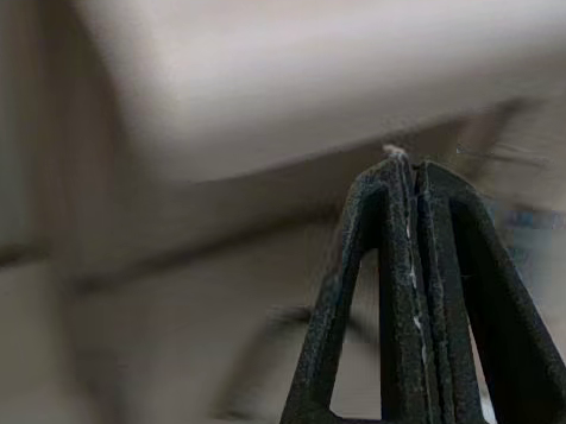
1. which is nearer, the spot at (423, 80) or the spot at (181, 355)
spot at (423, 80)
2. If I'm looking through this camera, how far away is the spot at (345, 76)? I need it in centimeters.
38.1
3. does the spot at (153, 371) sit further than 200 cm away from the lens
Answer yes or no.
no
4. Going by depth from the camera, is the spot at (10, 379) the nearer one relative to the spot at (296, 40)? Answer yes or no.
no
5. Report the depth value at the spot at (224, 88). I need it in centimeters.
35.5
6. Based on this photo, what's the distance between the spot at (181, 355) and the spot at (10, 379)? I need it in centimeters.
22.8
